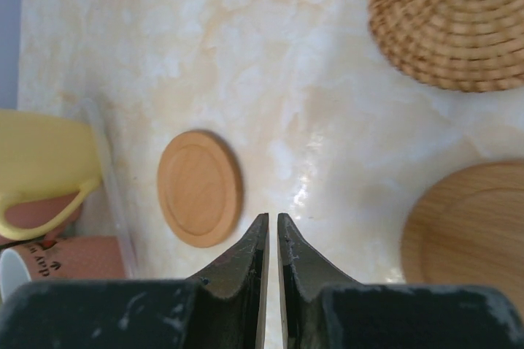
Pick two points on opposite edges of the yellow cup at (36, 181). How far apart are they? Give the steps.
True size ≈ 10.4 cm
Opposite edges: (36, 114), (36, 236)
Size in the image = 236 - 114 = 122 px
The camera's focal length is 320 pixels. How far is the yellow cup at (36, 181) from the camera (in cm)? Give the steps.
Distance = focal length × true size / size in the image = 320 × 10.4 / 122 = 27.3 cm
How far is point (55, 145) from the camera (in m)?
0.266
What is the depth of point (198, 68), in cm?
23.8
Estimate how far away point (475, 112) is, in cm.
14.2
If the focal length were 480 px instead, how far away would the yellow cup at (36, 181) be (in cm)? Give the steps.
Distance = focal length × true size / size in the image = 480 × 10.4 / 122 = 40.9 cm
